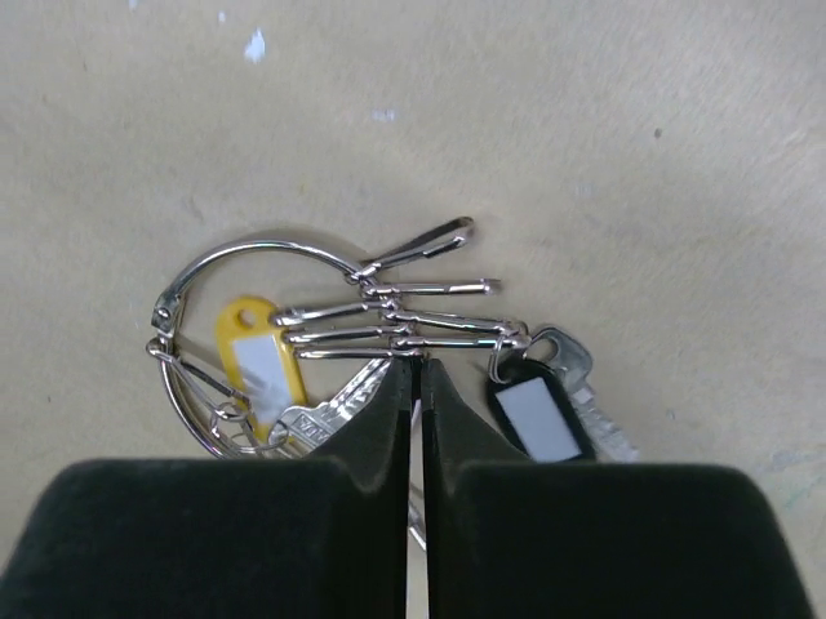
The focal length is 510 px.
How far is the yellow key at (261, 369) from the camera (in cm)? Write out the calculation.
Physical size ≈ 3.8 cm
Edge pixels: (235, 301), (279, 415)
Size in pixels = sqrt((279 - 235)^2 + (415 - 301)^2) = 122 px
Depth = focal length * physical size / size in pixels = 510 * 3.8 / 122 = 15.9 cm
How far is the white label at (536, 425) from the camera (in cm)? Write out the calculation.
Physical size ≈ 1.3 cm
Edge pixels: (518, 435), (559, 413)
Size in pixels = sqrt((559 - 518)^2 + (435 - 413)^2) = 47 px
Depth = focal length * physical size / size in pixels = 510 * 1.3 / 47 = 14.1 cm
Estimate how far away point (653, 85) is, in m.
0.122
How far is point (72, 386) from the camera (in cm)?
16.8
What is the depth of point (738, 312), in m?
0.137
